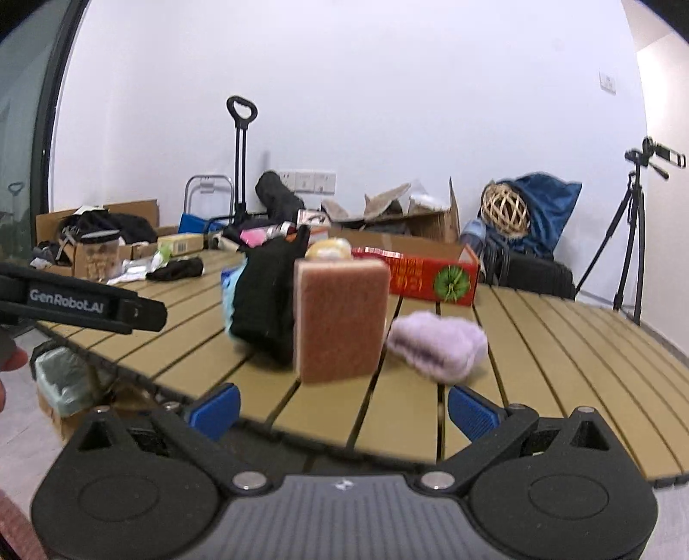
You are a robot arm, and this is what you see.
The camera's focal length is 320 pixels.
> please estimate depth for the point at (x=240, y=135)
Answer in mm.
1029 mm
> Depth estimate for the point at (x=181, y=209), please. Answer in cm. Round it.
144 cm
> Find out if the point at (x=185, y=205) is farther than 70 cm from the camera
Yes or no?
yes
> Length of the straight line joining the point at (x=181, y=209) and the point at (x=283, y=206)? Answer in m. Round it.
0.67 m
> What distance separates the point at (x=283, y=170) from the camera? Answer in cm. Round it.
127 cm
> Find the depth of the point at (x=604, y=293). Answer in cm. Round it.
105 cm
